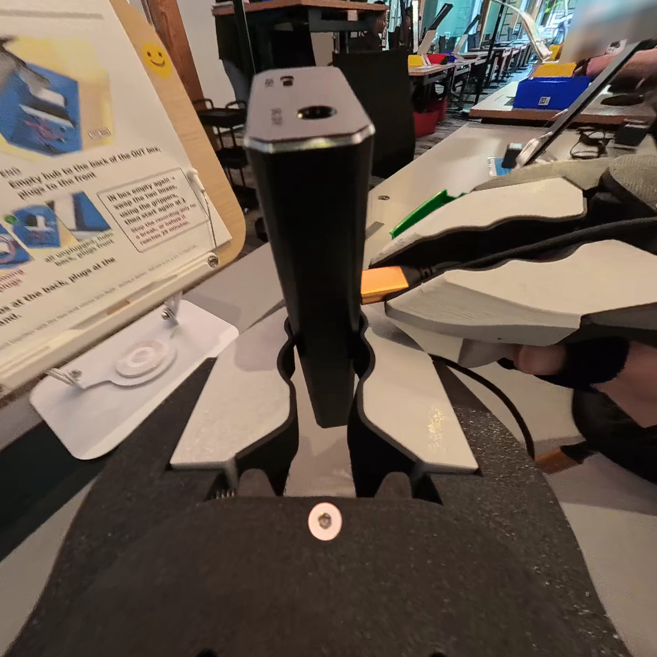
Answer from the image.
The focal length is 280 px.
Range to pixel (186, 271)? I need it in mm.

274

When you look at this picture and think about how far things are from the camera, which would you say is nearer, the white stand at (135, 359) or the plug at (384, 284)?

plug

Give me the direct distance from the plug at (384, 284) to the printed instruction sheet at (89, 178). I need it in mm.

270

Which has the larger depth value, the black USB hub at (312, 227) or the printed instruction sheet at (89, 178)?

printed instruction sheet

